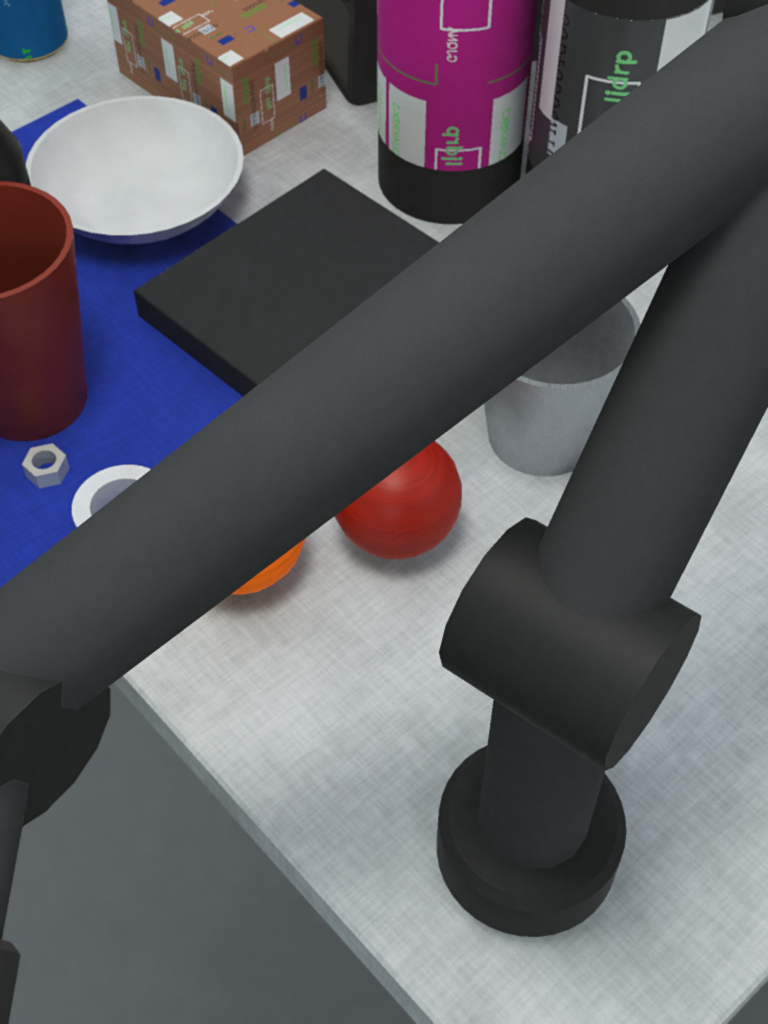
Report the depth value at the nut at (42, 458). 69.5 centimetres
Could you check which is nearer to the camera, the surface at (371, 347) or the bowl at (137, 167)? The surface at (371, 347)
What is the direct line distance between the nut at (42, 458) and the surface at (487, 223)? 38.9 centimetres
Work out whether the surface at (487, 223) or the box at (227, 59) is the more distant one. The box at (227, 59)
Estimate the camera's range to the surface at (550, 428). 65.5 centimetres
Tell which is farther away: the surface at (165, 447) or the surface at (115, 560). The surface at (165, 447)
